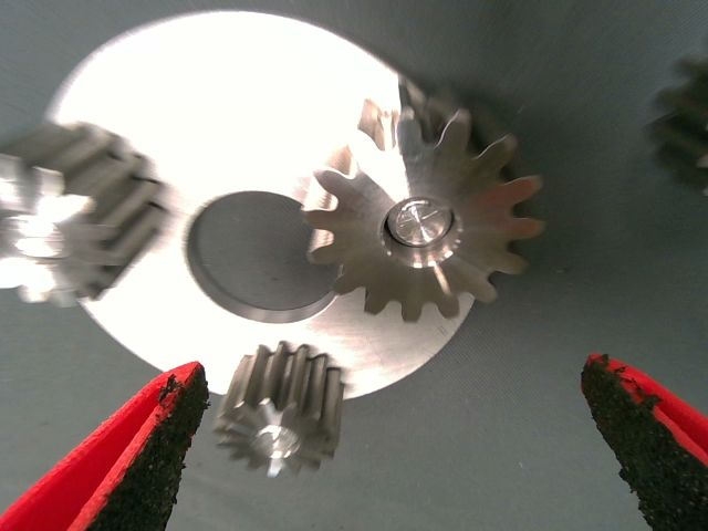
Q: Quick one: depth of the spot at pixel (232, 341)?
A: 155 millimeters from the camera.
Q: Give me the range from the camera to the spot at pixel (138, 360).
A: Close to 168 millimeters.
Q: Not the pixel distance, the real one: how far is the spot at pixel (226, 218) from the round silver plate at (243, 100)?
A: Approximately 40 millimeters.
